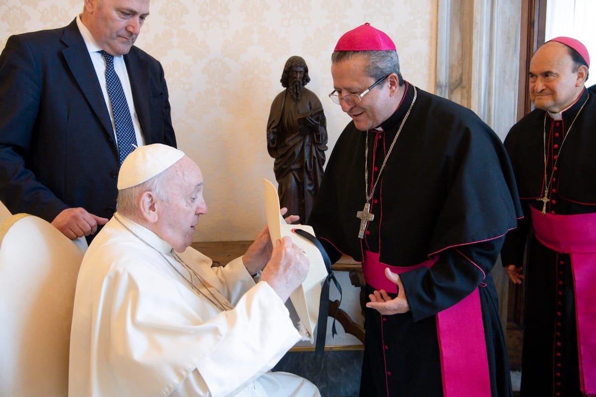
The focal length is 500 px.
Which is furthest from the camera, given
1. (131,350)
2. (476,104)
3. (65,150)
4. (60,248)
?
(476,104)

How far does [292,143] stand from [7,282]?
1.80 metres

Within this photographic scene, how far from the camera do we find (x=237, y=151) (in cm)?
360

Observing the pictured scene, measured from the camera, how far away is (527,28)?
3.31 metres

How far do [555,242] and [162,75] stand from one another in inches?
90.3

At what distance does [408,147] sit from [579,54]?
3.87 feet

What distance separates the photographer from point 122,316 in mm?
1590

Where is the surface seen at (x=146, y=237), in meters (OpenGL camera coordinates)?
(-0.56, -0.15, -1.86)

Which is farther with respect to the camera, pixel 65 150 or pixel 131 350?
pixel 65 150

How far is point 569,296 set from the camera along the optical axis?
2559 mm

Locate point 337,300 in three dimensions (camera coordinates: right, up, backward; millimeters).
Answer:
(256, -665, -3270)

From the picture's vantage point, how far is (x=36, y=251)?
1.74 meters

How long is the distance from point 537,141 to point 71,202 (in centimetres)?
240

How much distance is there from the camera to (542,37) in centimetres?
331

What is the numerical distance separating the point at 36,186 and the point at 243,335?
49.0 inches

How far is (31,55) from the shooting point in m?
2.30

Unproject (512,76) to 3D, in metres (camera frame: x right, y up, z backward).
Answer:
(1.41, 0.80, -3.31)

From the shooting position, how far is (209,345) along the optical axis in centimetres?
158

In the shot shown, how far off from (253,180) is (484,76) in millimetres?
1718

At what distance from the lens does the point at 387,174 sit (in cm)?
207

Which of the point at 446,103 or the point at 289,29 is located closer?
the point at 446,103

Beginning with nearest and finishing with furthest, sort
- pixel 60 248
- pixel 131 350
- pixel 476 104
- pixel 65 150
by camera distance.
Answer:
pixel 131 350
pixel 60 248
pixel 65 150
pixel 476 104

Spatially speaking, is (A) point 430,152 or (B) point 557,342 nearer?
(A) point 430,152
